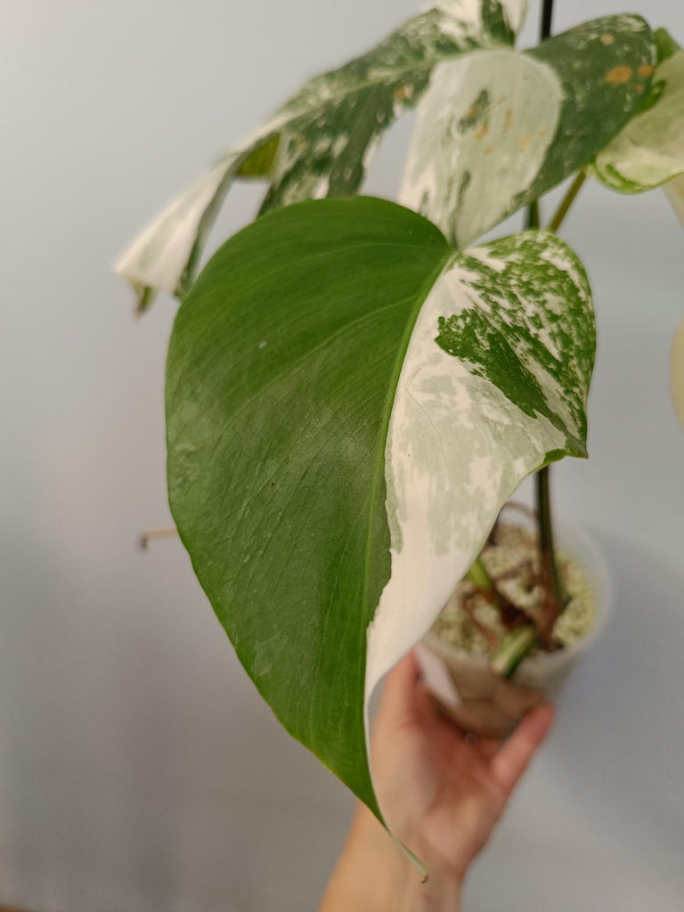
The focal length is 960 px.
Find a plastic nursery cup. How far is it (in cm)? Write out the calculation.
Location: (533, 674)
Endpoints: (449, 714), (607, 575)
Apparent span = sqrt((607 - 449)^2 + (714 - 575)^2) = 210 px
Actual span ≈ 10.0 cm
Depth = focal length * actual span / apparent span = 960 * 10.0 / 210 = 45.7 cm
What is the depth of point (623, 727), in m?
0.51
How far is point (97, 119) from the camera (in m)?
0.50
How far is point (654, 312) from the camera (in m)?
0.49
